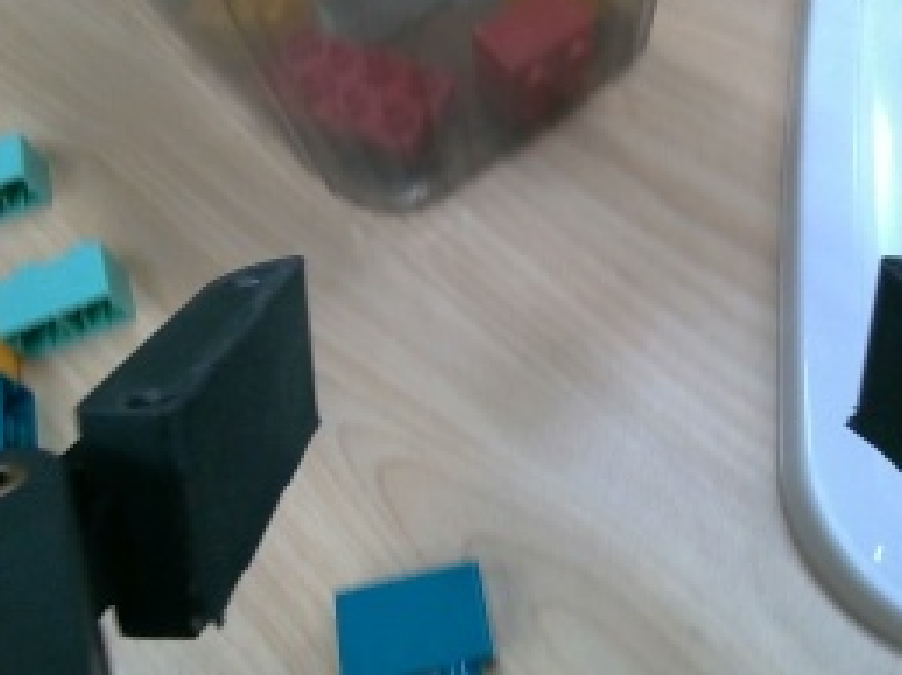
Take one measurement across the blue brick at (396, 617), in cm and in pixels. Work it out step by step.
True size ≈ 3.3 cm
Opposite edges: (337, 617), (491, 617)
Apparent size = 491 − 337 = 154 px
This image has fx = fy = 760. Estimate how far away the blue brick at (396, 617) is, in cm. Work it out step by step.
Depth = focal length × true size ÷ apparent size = 760 × 3.3 ÷ 154 = 16.3 cm
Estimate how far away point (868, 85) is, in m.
0.241
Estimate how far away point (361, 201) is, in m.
0.223
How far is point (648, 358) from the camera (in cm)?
20.3
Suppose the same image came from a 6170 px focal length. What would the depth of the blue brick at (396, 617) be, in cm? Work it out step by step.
Depth = focal length × true size ÷ apparent size = 6170 × 3.3 ÷ 154 = 132.2 cm
